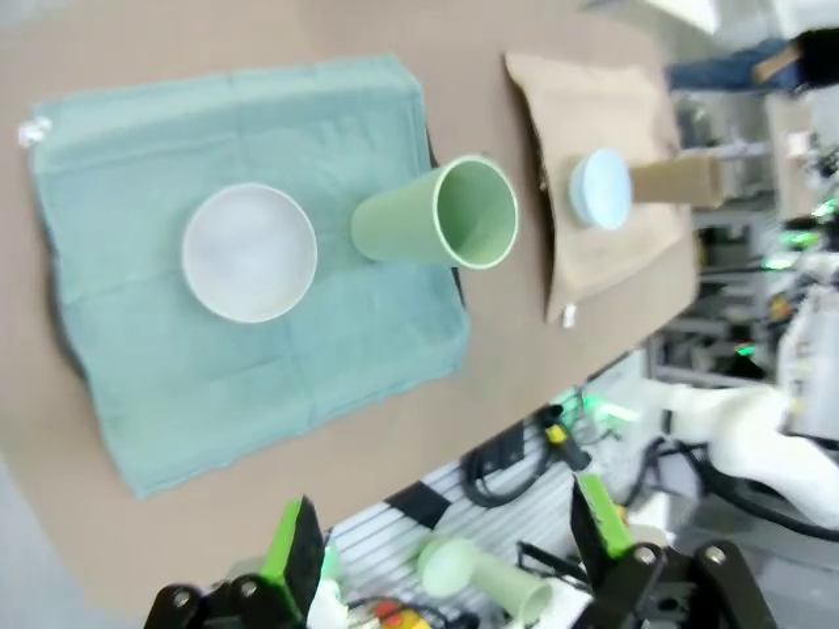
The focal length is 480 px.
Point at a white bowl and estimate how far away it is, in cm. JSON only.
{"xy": [249, 253], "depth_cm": 40.4}
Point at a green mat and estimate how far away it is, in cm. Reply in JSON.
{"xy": [262, 353], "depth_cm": 43.9}
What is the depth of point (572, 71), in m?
0.646
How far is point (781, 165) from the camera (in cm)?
153.4
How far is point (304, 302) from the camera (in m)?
0.458
